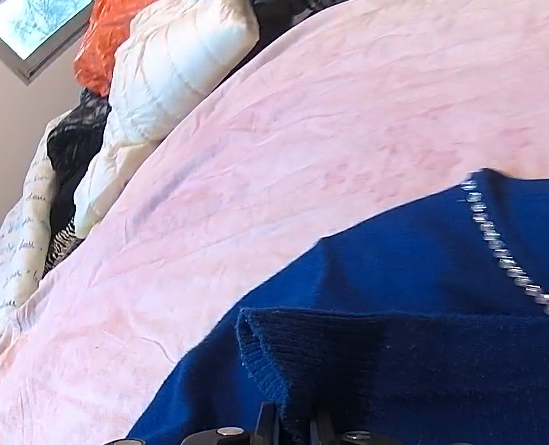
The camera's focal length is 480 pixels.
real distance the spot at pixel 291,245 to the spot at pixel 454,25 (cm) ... 25.7
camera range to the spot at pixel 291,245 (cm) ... 29.2
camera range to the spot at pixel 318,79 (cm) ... 46.4
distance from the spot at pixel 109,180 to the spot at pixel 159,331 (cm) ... 46.7
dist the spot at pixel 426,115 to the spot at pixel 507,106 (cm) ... 6.0
